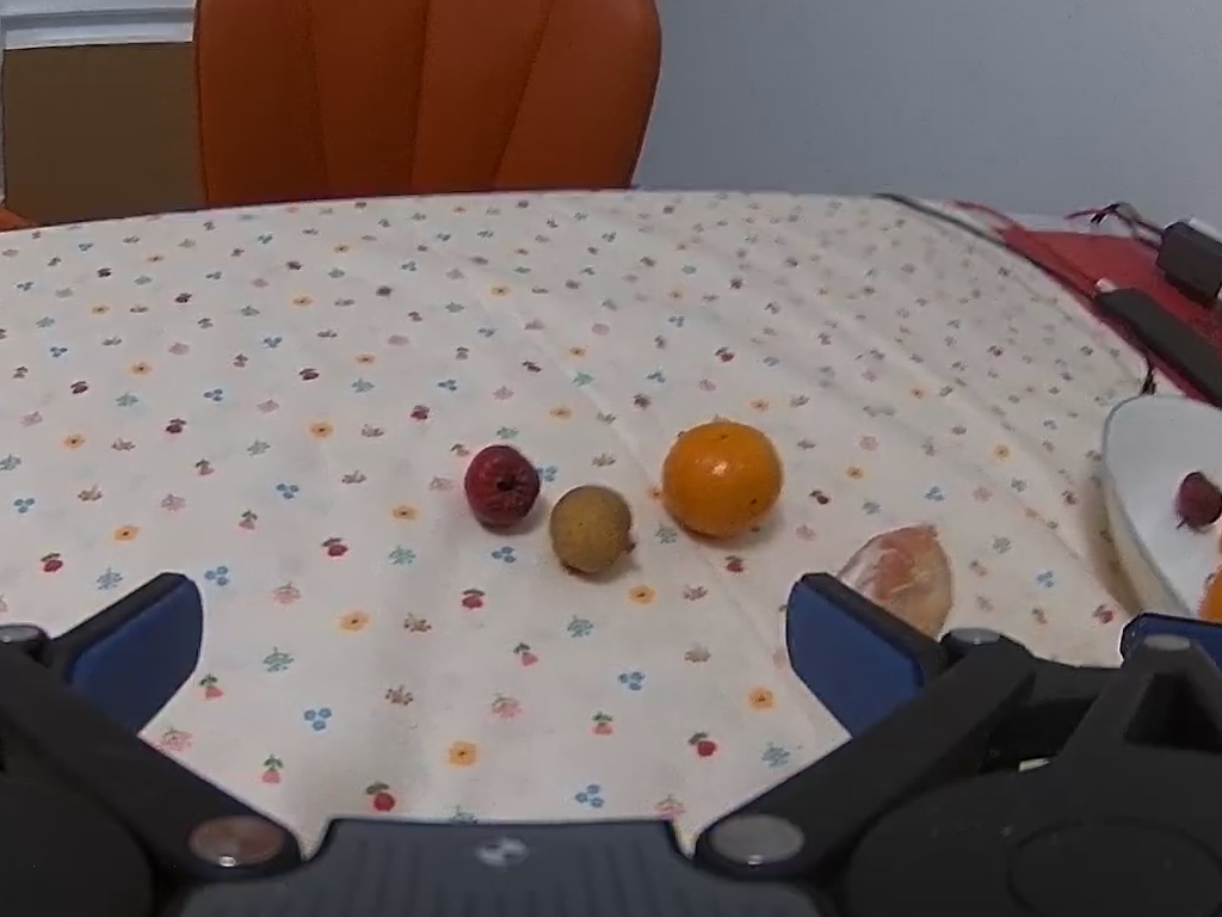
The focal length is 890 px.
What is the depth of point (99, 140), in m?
1.547
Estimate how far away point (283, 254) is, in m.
0.411
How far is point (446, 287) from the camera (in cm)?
40.6
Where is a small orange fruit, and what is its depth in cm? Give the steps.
Location: (718, 469)
Edges: (664, 465), (779, 494)
Apparent span = √((779 − 664)² + (494 − 465)²) = 119 px
Physical span ≈ 4.0 cm
Depth = focal length × physical span ÷ apparent span = 890 × 4.0 ÷ 119 = 29.9 cm
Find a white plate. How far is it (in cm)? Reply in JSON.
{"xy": [1155, 442], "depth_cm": 33.6}
